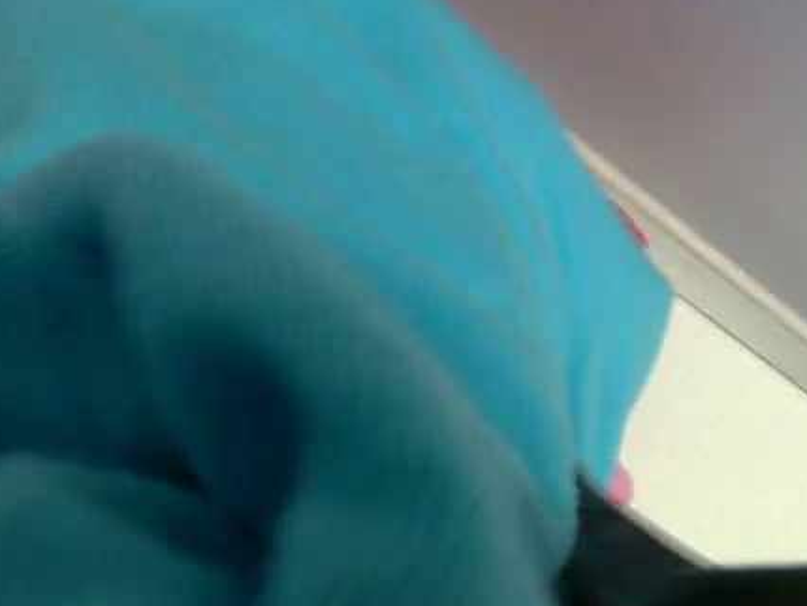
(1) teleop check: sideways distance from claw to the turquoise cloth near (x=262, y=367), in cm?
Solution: 2.1 cm to the left
